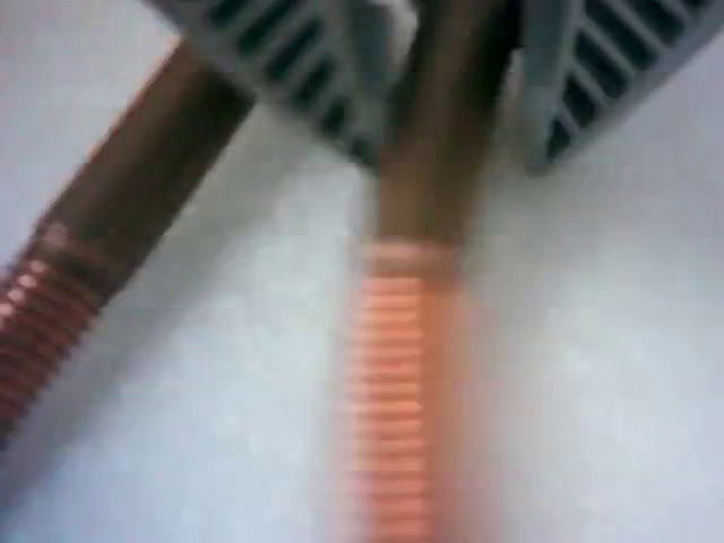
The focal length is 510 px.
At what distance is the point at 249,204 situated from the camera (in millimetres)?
120

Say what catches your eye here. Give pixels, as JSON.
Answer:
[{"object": "bolt", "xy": [408, 317]}]

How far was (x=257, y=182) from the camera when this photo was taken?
119 mm
